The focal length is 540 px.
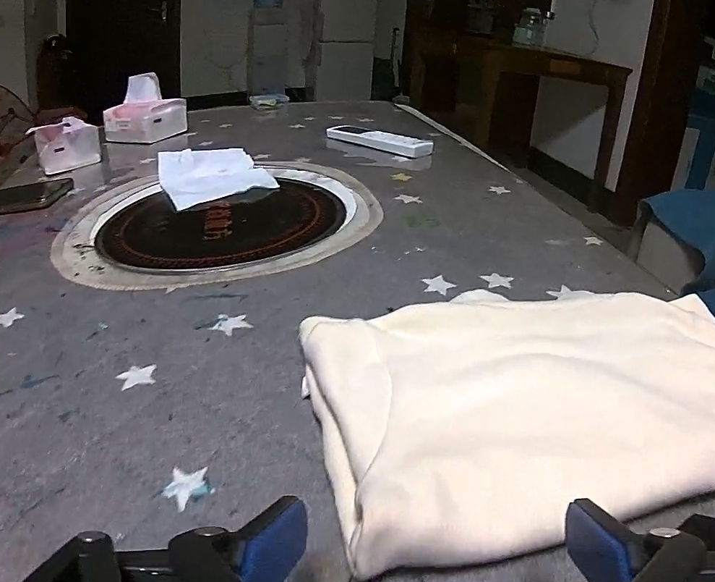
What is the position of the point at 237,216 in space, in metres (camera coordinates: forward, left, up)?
(0.498, 0.114, 0.072)

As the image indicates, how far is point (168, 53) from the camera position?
427.6cm

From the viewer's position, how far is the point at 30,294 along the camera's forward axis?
368 mm

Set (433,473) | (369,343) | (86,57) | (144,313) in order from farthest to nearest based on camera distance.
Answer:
(86,57)
(144,313)
(369,343)
(433,473)

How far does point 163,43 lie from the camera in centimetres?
421.7

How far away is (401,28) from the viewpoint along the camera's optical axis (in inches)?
182.40

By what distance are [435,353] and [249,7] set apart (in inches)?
192.93

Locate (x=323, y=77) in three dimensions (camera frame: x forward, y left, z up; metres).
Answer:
(4.384, 0.336, 1.841)

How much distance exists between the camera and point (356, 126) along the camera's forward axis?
0.834 meters

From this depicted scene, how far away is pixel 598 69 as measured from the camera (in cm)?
215.5

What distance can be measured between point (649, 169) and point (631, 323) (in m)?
2.407

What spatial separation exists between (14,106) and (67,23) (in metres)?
1.138

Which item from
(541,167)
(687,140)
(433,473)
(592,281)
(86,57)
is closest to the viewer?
(433,473)

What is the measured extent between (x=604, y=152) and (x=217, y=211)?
95.63 inches

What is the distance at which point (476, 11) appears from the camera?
4025 millimetres

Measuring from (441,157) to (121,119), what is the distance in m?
0.497

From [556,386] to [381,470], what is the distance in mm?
103

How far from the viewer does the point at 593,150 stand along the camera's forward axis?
2532mm

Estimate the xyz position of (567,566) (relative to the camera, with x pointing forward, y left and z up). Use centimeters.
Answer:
(17.7, -8.0, -10.6)

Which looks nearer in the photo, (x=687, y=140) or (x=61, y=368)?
(x=61, y=368)

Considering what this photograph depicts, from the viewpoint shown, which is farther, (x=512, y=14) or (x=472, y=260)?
(x=512, y=14)

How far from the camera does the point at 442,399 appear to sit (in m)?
0.231

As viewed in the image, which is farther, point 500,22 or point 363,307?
point 500,22
